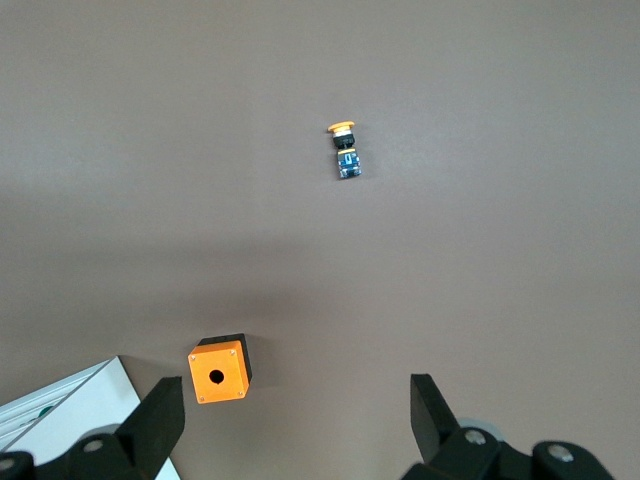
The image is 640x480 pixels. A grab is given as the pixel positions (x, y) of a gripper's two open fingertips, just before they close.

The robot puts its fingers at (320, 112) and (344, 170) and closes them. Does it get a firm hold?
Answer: No

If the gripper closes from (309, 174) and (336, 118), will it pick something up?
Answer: No

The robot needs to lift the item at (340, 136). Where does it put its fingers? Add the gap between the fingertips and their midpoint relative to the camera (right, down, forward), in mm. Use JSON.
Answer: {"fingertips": [[330, 154], [361, 149]], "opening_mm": 46, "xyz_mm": [35, -133, 571]}

